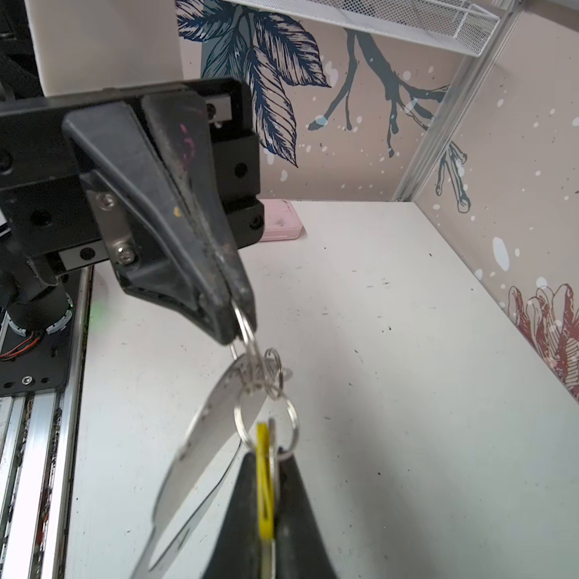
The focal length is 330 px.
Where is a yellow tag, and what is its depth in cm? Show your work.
Position in the image: (265, 487)
Edges: (263, 423), (266, 540)
Size in the image = sqrt((266 - 263)^2 + (540 - 423)^2) = 117 px
Actual size: about 2.8 cm
Distance = focal length * actual size / size in the image = 330 * 2.8 / 117 = 7.9 cm
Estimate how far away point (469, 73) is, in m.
0.683
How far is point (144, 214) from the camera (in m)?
0.093
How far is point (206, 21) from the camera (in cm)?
53.0
